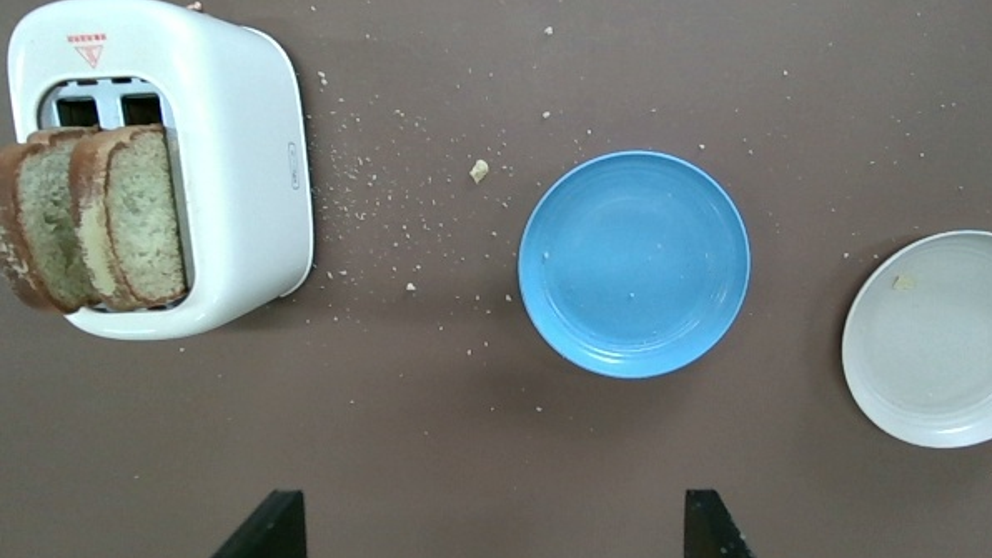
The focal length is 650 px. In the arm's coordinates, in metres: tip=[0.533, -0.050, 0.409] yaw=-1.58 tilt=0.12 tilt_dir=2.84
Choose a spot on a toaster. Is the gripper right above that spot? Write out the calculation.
Toaster: pixel (102, 60)
Spot straight below the gripper: (542, 238)
Error right in the image ≈ -0.266 m
Error up in the image ≈ 0.141 m
Image right, in the arm's axes = (cos(yaw), sin(yaw)) = (cos(-1.58), sin(-1.58)) = (-0.009, -1.000)
Image up, in the arm's axes = (-sin(yaw), cos(yaw)) = (1.000, -0.009)
Move = error right * image right + error up * image up = -0.266 * (-0.009, -1.000) + 0.141 * (1.000, -0.009) = (0.143, 0.265) m
Goal = tip + move = (0.533, -0.050) + (0.143, 0.265) = (0.676, 0.215) m
Distance to move = sqrt(0.143^2 + 0.265^2) = 0.301 m
Lined up (within 0.02 m)? 0.301 >= 0.02, so no
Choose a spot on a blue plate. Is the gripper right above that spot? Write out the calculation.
Blue plate: pixel (634, 254)
Spot straight below the gripper: (542, 238)
Error right in the image ≈ 0.081 m
Error up in the image ≈ -0.016 m
Image right, in the arm's axes = (cos(yaw), sin(yaw)) = (cos(-1.58), sin(-1.58)) = (-0.009, -1.000)
Image up, in the arm's axes = (-sin(yaw), cos(yaw)) = (1.000, -0.009)
Move = error right * image right + error up * image up = 0.081 * (-0.009, -1.000) + (-0.016) * (1.000, -0.009) = (-0.017, -0.081) m
Goal = tip + move = (0.533, -0.050) + (-0.017, -0.081) = (0.516, -0.131) m
Distance to move = sqrt((-0.017)^2 + (-0.081)^2) = 0.083 m
Lined up (within 0.02 m)? 0.083 >= 0.02, so no
